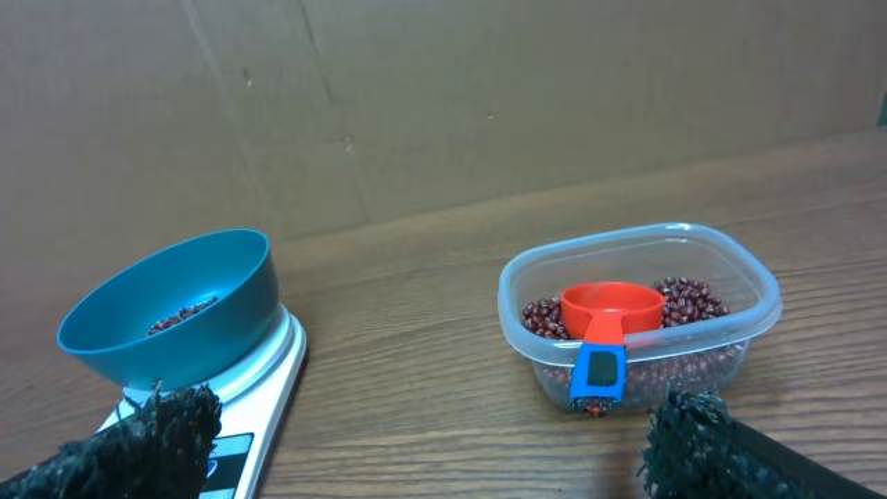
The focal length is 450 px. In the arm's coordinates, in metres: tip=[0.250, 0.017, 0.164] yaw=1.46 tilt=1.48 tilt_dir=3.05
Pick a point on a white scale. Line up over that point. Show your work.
White scale: at (254, 386)
Going straight down, the gripper lands: below the picture
Offset right in the picture ≈ -0.185 m
Offset up in the picture ≈ 0.186 m
Picture right, in the arm's axes = (cos(yaw), sin(yaw)) = (cos(1.46), sin(1.46)) = (0.111, 0.994)
Picture up, in the arm's axes = (-sin(yaw), cos(yaw)) = (-0.994, 0.111)
Move = offset right · picture right + offset up · picture up = -0.185 · (0.111, 0.994) + 0.186 · (-0.994, 0.111) = (-0.205, -0.163) m
New position = tip + move = (0.250, 0.017) + (-0.205, -0.163) = (0.045, -0.146) m
Distance to move = √((-0.205)² + (-0.163)²) = 0.262 m
Lined up already (within 0.02 m)? 0.262 ≥ 0.02, so no
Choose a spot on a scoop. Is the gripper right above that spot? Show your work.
Scoop: at (607, 311)
Going straight down, the gripper lands: below the picture
Offset right in the picture ≈ 0.078 m
Offset up in the picture ≈ 0.154 m
Picture right, in the arm's axes = (cos(yaw), sin(yaw)) = (cos(1.46), sin(1.46)) = (0.111, 0.994)
Picture up, in the arm's axes = (-sin(yaw), cos(yaw)) = (-0.994, 0.111)
Move = offset right · picture right + offset up · picture up = 0.078 · (0.111, 0.994) + 0.154 · (-0.994, 0.111) = (-0.144, 0.095) m
New position = tip + move = (0.250, 0.017) + (-0.144, 0.095) = (0.106, 0.112) m
Distance to move = √((-0.144)² + 0.095²) = 0.173 m
Lined up (within 0.02 m)? 0.173 ≥ 0.02, so no
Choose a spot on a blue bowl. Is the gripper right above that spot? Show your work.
Blue bowl: at (214, 265)
Going straight down, the gripper lands: below the picture
Offset right in the picture ≈ -0.256 m
Offset up in the picture ≈ 0.312 m
Picture right, in the arm's axes = (cos(yaw), sin(yaw)) = (cos(1.46), sin(1.46)) = (0.111, 0.994)
Picture up, in the arm's axes = (-sin(yaw), cos(yaw)) = (-0.994, 0.111)
Move = offset right · picture right + offset up · picture up = -0.256 · (0.111, 0.994) + 0.312 · (-0.994, 0.111) = (-0.339, -0.220) m
New position = tip + move = (0.250, 0.017) + (-0.339, -0.220) = (-0.089, -0.203) m
Distance to move = √((-0.339)² + (-0.220)²) = 0.404 m
Lined up (within 0.02 m)? 0.404 ≥ 0.02, so no
